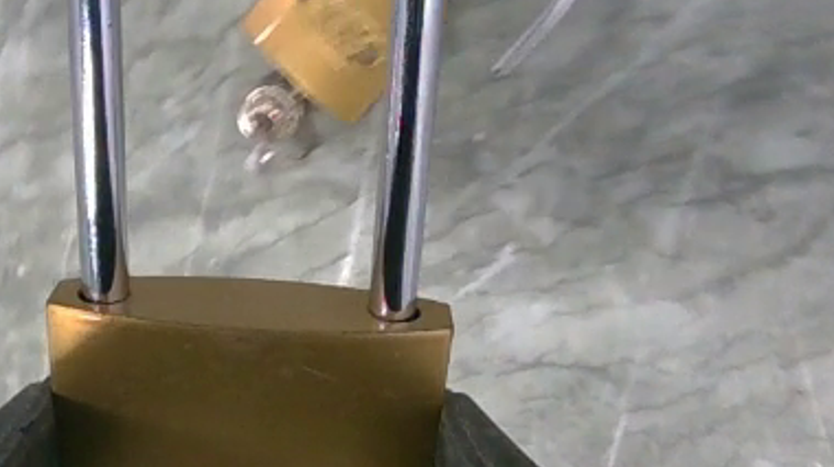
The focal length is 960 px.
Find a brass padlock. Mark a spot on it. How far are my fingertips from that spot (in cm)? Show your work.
Where the fingertips would meet: pixel (252, 411), depth ≈ 14.9 cm
Brass padlock: pixel (249, 393), depth ≈ 13.3 cm
Ahead = object depth − fingertip depth = 13.3 − 14.9 = -1.6 cm
Right of the fingertips ≈ 0.0 cm
Down from the fingertips ≈ -0.4 cm
Straight-line distance = √(ahead² + right² + down²) = √((-1.6)² + 0.0² + (-0.4)²) = 1.6 cm
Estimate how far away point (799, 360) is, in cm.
22.2
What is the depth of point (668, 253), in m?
0.23
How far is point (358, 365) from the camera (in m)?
0.13
